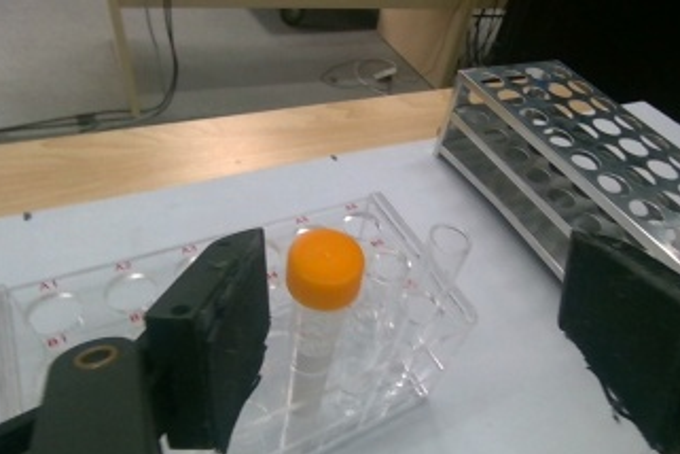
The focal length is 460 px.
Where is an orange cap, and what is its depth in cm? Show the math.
Location: (327, 259)
Edges: (325, 230), (325, 310)
Span in pixels = 310 − 230 = 80 px
Actual span ≈ 2.2 cm
Distance = focal length × actual span / span in pixels = 460 × 2.2 / 80 = 12.7 cm
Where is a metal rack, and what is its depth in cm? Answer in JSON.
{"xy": [564, 160], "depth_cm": 27.0}
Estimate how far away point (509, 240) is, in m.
0.325
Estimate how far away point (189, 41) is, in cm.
188.2
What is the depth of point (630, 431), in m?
0.241
